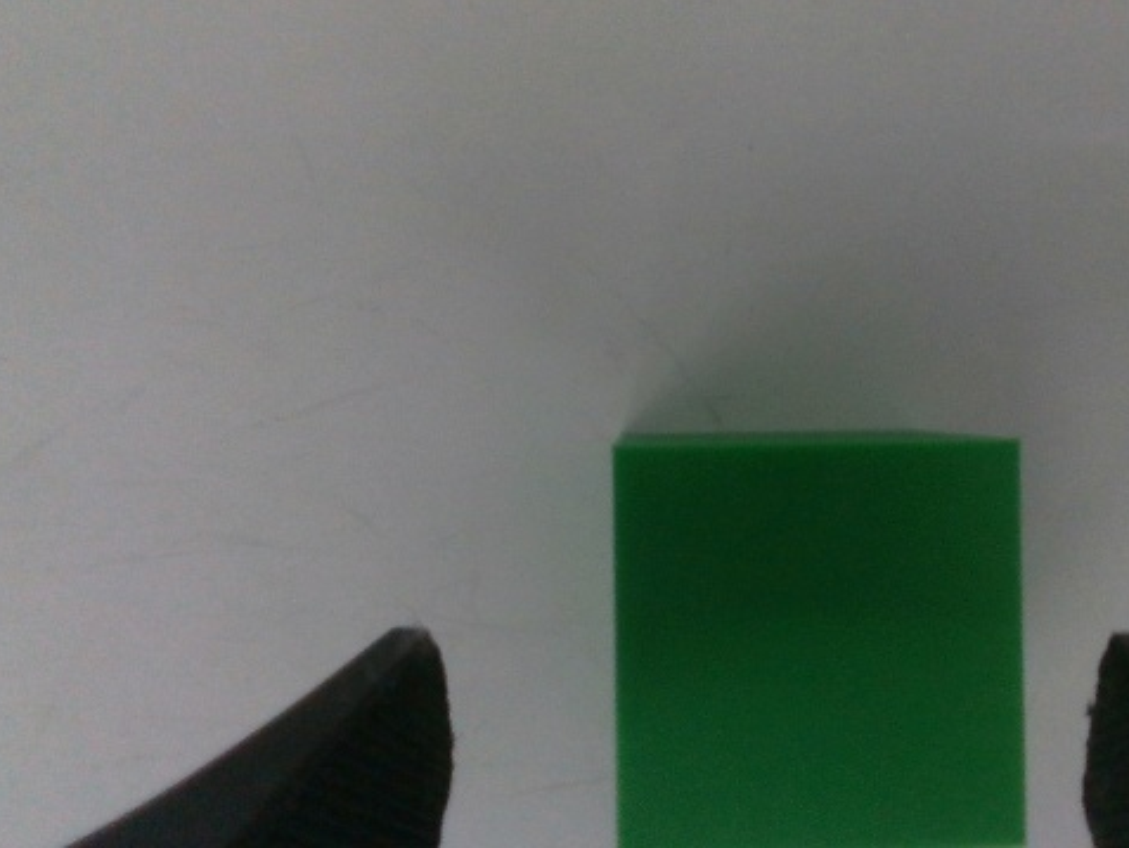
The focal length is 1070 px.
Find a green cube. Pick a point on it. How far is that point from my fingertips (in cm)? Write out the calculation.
Where the fingertips would meet: at (762, 716), depth ≈ 11.9 cm
Green cube: at (817, 636), depth ≈ 12.6 cm
Forward = object depth - fingertip depth = 12.6 - 11.9 = 0.7 cm
Right of the fingertips ≈ 0.7 cm
Down from the fingertips ≈ -0.8 cm
Distance = √(forward² + right² + down²) = √(0.7² + 0.7² + (-0.8)²) = 1.3 cm
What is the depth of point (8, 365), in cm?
16.6
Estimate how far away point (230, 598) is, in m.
0.17
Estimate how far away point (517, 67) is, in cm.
17.1
